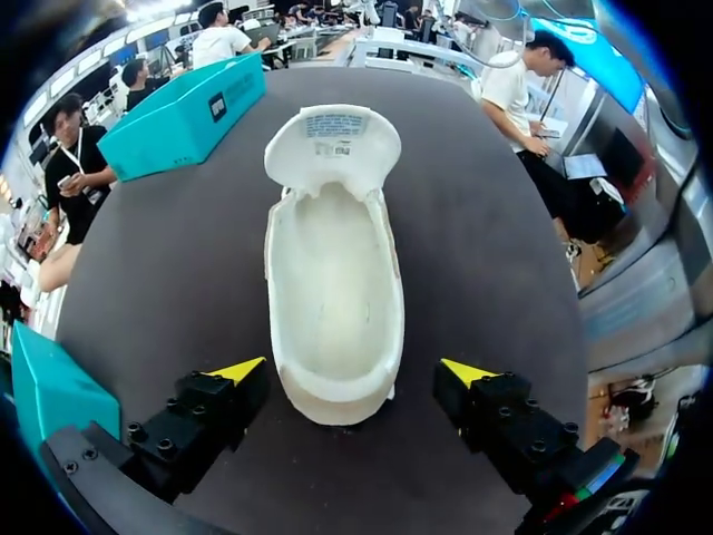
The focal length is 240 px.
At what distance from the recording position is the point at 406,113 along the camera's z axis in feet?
1.405

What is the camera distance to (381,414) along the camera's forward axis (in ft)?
0.608

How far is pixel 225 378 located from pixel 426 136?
471 mm

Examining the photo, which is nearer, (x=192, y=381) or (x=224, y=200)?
(x=192, y=381)

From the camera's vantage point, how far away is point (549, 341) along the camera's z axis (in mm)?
215

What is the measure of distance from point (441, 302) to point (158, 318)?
0.330m

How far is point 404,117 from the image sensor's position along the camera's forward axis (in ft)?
1.369

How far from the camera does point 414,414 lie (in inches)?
7.30

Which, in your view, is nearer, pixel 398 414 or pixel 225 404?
pixel 225 404

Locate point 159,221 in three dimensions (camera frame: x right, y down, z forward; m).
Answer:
(-0.306, -0.082, 0.271)

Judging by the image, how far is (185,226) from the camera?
0.878 ft

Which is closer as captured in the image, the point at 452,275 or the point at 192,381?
the point at 192,381

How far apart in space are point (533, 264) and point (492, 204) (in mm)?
112

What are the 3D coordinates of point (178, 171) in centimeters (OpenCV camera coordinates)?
(-33.3, -19.3, 32.5)

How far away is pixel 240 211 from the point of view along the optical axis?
11.03 inches

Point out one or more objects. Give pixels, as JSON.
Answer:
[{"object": "shoe", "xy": [334, 278]}]

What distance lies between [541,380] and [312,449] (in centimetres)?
26.7

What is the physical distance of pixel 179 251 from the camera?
0.249m
